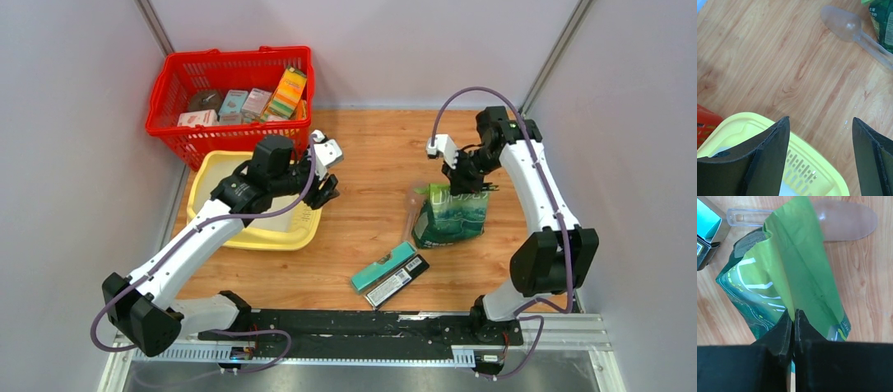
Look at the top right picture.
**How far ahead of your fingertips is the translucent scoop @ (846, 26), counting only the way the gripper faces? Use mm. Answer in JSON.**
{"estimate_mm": 318}

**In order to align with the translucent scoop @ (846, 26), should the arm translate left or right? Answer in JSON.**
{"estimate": "right"}

